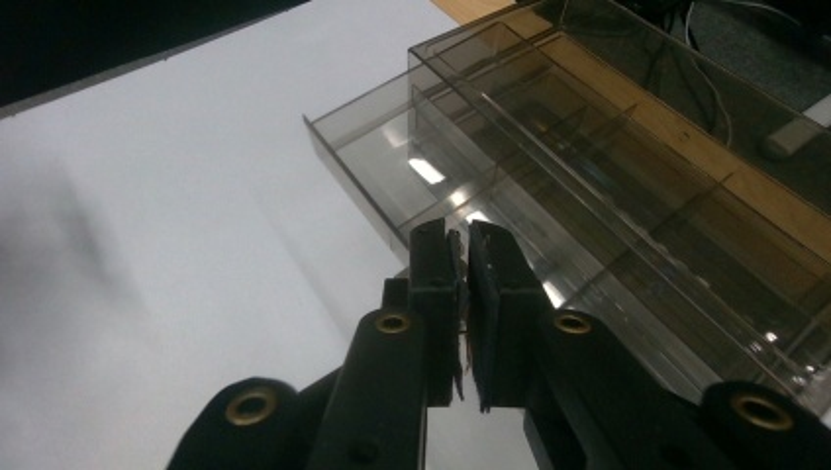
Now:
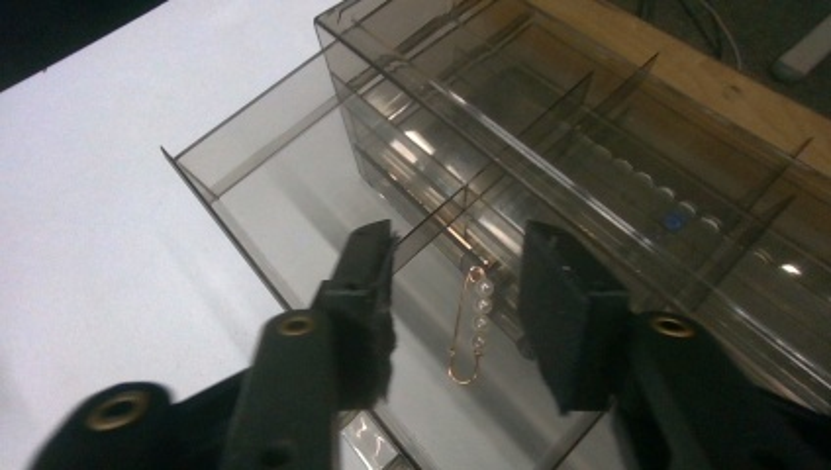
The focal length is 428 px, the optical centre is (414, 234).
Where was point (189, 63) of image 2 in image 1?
[279, 68]
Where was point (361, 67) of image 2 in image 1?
[436, 82]
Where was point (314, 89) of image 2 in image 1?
[397, 95]
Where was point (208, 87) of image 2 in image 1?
[294, 88]
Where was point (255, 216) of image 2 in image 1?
[325, 186]
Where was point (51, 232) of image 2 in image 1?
[166, 178]
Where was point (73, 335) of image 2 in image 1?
[180, 254]
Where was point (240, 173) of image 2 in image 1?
[342, 141]
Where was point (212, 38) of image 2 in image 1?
[299, 51]
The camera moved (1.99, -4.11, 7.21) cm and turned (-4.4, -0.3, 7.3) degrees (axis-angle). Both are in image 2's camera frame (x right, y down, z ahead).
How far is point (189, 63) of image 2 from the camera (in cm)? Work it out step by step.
Same point in image 1: (279, 68)
Lens distortion: small
Corrected for the turn = (279, 68) rotated by (4.4, 0.3, -7.3) degrees = (254, 49)
Disparity in x = 254 - 189 = 65 px
Pixels from centre = 254 - 414 = -160 px
Depth = (focal length * move right - pixels from centre * move ahead) / disparity = (428 * 1.99 - (-160) * 7.21) / 65 = (851.72 - (-1153.6)) / 65 = 2005.32 / 65 = 30.9 cm
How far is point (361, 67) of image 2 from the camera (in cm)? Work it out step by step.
Same point in image 1: (436, 82)
Lens distortion: small
Corrected for the turn = (436, 82) rotated by (4.4, 0.3, -7.3) degrees = (417, 42)
Disparity in x = 417 - 361 = 56 px
Pixels from centre = 417 - 414 = 3 px
Depth = (focal length * move right - pixels from centre * move ahead) / disparity = (428 * 1.99 - 3 * 7.21) / 56 = (851.72 - 21.63) / 56 = 830.09 / 56 = 14.8 cm
